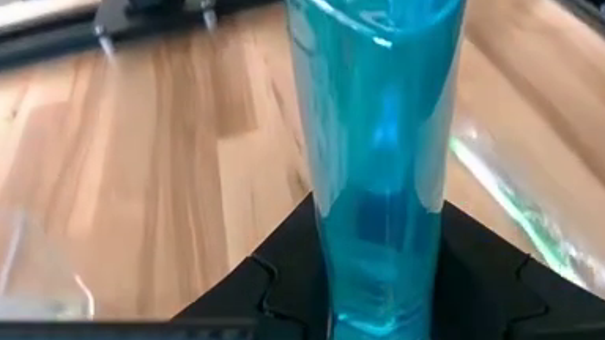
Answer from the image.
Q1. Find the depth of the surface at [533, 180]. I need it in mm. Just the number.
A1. 308

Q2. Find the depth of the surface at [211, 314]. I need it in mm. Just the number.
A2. 62

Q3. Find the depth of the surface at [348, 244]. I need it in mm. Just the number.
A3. 74

